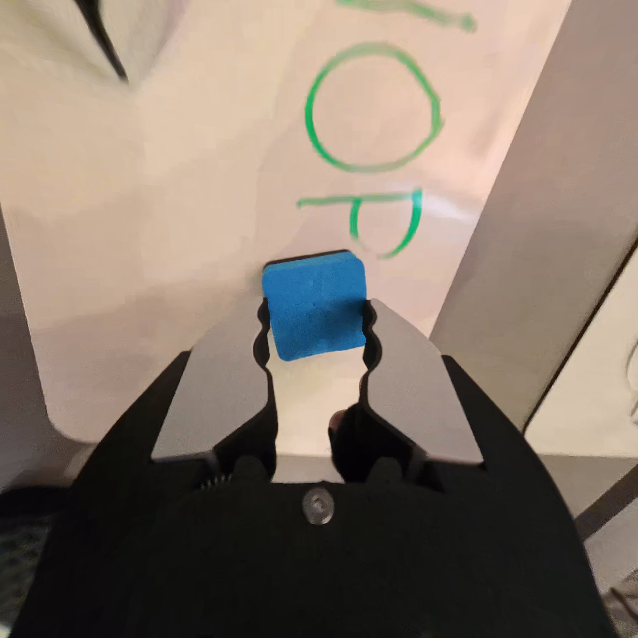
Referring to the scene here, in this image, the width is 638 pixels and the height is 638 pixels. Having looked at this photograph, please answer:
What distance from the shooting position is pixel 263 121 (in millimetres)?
120

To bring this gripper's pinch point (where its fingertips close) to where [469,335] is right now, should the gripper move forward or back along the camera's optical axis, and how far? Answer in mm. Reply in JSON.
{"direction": "forward", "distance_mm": 34}

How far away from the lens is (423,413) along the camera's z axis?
0.236 feet

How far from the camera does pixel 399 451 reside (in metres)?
0.066

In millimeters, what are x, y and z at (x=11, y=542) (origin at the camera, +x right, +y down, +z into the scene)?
(-215, 156, 187)

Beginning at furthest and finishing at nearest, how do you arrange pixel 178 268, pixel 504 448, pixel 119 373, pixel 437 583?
pixel 119 373 → pixel 178 268 → pixel 504 448 → pixel 437 583

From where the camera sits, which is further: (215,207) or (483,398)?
(215,207)

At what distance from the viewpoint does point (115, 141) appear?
0.117 meters

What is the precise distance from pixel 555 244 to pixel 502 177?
56mm

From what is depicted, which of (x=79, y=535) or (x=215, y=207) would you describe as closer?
(x=79, y=535)

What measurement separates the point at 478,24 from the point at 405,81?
0.117 feet

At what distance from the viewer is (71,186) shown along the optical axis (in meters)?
0.122

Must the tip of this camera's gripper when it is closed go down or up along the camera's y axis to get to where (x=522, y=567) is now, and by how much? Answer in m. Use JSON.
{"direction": "down", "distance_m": 0.048}

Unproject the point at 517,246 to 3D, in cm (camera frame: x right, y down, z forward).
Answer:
(11.7, -4.3, 15.7)

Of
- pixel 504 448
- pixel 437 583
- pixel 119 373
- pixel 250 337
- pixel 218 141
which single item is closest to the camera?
pixel 437 583

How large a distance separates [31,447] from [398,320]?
0.248 metres

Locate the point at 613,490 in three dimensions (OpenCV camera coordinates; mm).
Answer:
(301, 176, 273)

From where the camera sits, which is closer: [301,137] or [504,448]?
[504,448]

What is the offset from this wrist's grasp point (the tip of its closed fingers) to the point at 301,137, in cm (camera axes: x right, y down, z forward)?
(-0.7, -7.6, -2.1)

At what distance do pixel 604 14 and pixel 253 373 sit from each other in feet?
0.697

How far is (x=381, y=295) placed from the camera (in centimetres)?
16.0

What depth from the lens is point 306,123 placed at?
0.400 feet

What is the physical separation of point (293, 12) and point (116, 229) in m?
0.121

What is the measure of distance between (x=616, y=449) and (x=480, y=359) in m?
0.184

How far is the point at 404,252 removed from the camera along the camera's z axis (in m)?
0.151

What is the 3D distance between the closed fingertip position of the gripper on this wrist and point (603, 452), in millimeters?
302

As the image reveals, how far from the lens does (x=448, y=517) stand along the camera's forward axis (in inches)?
1.91
